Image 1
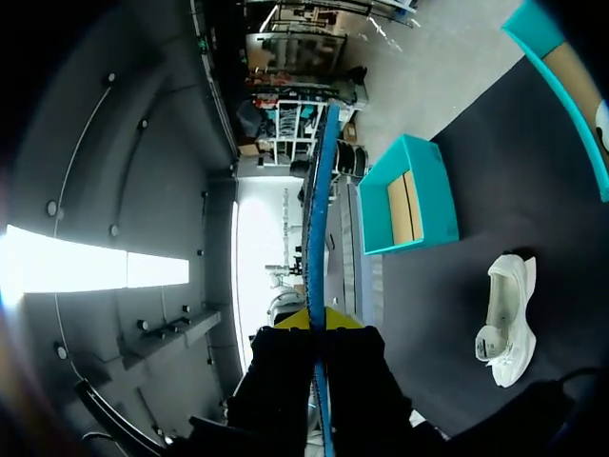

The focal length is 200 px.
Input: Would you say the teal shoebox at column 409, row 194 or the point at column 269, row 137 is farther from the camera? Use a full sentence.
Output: Looking at the teal shoebox at column 409, row 194 and the point at column 269, row 137, the one further back is the point at column 269, row 137.
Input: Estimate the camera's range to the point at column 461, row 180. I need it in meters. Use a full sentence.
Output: The distance from the camera to the point at column 461, row 180 is 0.42 meters.
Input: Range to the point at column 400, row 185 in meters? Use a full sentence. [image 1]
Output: The range from the camera to the point at column 400, row 185 is 0.72 meters.
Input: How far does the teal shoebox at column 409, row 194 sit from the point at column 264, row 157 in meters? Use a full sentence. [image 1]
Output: Measured point to point, the point at column 264, row 157 and the teal shoebox at column 409, row 194 are 4.97 meters apart.
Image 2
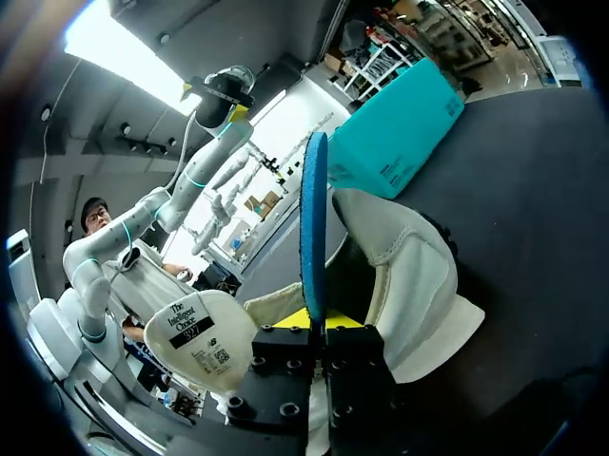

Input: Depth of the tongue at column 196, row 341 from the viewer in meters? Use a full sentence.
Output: Along the camera's viewing axis, the tongue at column 196, row 341 is 0.10 meters out.
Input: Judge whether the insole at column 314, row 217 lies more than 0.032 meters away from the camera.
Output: Yes
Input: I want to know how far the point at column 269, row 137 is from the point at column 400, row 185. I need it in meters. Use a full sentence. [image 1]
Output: distance from the point at column 269, row 137 to the point at column 400, row 185 is roughly 3.65 meters
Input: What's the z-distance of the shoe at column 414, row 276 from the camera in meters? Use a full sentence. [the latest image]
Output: The distance between the lens and the shoe at column 414, row 276 is 0.10 meters.
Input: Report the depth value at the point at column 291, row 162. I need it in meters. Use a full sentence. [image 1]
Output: Looking through the camera, the point at column 291, row 162 is about 4.65 meters away.
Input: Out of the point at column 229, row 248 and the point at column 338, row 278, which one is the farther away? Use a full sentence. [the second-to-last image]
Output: Of the point at column 229, row 248 and the point at column 338, row 278, the camera is farther from the point at column 229, row 248.
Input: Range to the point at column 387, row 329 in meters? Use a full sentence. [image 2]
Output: Looking through the camera, the point at column 387, row 329 is about 0.09 meters away.
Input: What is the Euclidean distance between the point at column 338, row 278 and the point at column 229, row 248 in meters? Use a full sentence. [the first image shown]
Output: The direct distance between the point at column 338, row 278 and the point at column 229, row 248 works out to 3.77 meters.
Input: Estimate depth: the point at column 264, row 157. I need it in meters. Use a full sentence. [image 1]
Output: The depth of the point at column 264, row 157 is 4.90 meters.
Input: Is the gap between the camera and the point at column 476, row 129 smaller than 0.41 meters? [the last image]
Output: Yes
